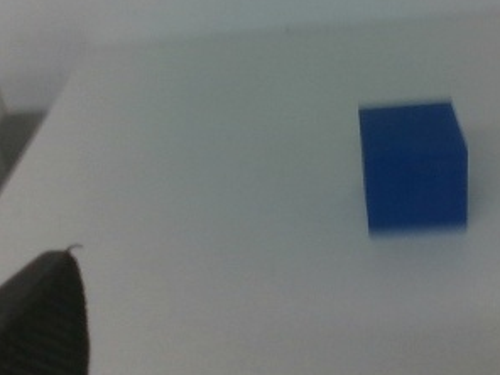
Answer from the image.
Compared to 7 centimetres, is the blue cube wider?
no
